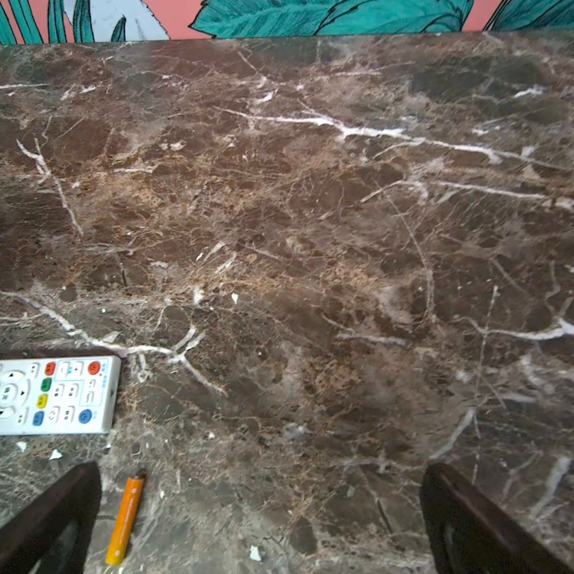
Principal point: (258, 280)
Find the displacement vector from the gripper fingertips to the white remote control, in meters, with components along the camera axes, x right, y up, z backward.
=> (-0.161, -0.014, -0.133)
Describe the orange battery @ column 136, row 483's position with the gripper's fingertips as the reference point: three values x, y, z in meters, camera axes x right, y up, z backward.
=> (-0.077, -0.061, -0.112)
